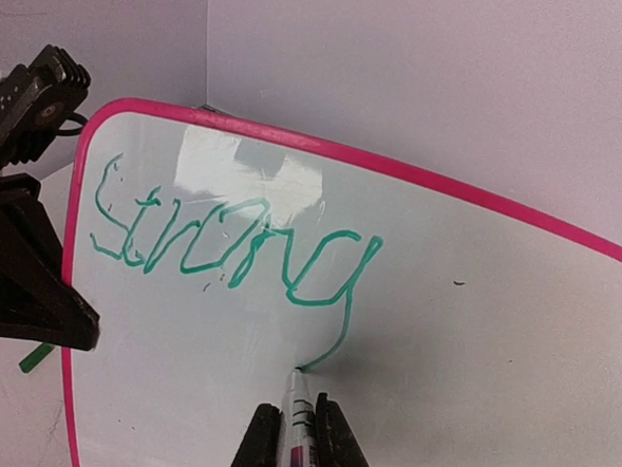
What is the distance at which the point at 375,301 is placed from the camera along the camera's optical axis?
0.457ft

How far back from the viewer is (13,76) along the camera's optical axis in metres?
0.106

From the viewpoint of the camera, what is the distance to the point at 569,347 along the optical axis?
134 millimetres

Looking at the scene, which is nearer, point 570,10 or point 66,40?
point 570,10

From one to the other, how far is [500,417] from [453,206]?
0.103m

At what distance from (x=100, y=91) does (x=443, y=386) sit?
653 mm

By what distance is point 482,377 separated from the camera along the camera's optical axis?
140 mm

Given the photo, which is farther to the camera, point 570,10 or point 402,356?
point 570,10

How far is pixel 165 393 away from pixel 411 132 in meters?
0.489

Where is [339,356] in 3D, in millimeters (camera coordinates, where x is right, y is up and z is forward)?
(12, -50, 144)

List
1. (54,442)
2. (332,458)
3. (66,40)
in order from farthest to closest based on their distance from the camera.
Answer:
(66,40) > (54,442) > (332,458)

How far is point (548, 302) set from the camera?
0.133 meters

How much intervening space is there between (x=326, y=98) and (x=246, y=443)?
1.909ft

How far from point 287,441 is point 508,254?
11.0cm

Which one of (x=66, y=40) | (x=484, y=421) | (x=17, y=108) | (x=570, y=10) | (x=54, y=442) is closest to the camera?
(x=17, y=108)

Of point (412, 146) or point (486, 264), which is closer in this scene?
point (486, 264)

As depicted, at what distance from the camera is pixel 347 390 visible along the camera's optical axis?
14.5 centimetres

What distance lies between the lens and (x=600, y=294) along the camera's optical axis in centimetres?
13.0

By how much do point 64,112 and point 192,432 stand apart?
170 millimetres

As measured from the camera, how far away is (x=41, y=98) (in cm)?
11.8

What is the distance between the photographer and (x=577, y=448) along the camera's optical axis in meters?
0.138

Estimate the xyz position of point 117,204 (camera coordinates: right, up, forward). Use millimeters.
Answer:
(-85, 13, 144)

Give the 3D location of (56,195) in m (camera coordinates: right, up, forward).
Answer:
(-0.374, 0.056, 0.444)
